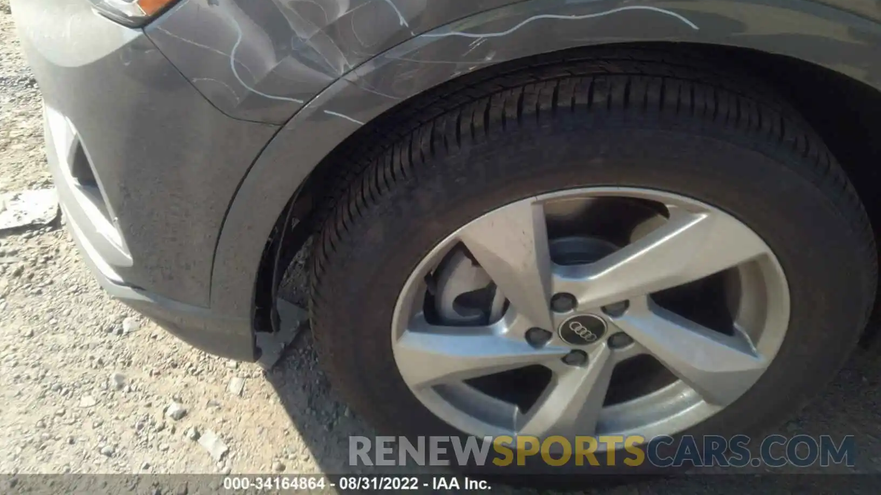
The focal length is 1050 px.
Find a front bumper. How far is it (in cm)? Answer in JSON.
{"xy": [131, 153], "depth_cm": 137.9}
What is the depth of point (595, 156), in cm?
131.0
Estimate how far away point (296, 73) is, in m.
1.265
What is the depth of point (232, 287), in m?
1.451
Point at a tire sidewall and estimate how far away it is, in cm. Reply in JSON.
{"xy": [603, 165], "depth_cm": 131.6}
